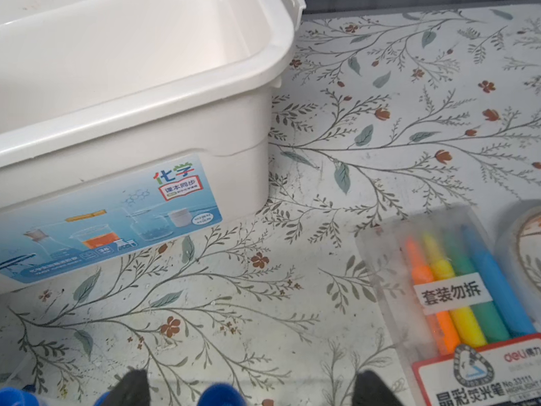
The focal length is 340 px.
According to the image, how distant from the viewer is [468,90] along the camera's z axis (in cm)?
38.2

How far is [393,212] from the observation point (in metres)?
0.318

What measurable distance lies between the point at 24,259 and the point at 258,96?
0.710ft

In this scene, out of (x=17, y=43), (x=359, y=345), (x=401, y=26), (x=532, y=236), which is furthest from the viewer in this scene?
(x=401, y=26)

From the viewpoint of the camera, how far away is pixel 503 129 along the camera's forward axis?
0.352 meters

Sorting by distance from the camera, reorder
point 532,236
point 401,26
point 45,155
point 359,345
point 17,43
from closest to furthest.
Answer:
point 45,155
point 359,345
point 532,236
point 17,43
point 401,26

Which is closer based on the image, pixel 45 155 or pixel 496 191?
pixel 45 155

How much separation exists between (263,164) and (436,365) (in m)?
0.177

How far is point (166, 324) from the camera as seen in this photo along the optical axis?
0.283m

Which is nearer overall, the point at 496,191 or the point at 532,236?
the point at 532,236

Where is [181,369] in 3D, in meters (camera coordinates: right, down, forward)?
(-0.070, 0.120, 0.265)

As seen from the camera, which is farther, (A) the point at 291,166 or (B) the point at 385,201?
(A) the point at 291,166

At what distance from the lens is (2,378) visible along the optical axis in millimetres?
270

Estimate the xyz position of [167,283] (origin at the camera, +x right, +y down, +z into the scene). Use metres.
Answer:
(-0.092, 0.066, 0.301)

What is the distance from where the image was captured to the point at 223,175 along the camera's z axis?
250 millimetres

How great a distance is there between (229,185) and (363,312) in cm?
14.1

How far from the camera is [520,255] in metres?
0.290

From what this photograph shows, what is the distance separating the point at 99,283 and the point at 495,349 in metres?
0.313

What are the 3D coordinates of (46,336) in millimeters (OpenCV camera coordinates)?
(-191, 107, 284)

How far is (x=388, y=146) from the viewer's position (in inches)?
13.92

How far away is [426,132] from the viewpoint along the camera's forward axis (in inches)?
14.11

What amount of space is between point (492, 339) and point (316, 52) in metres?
0.338

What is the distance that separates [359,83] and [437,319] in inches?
9.98
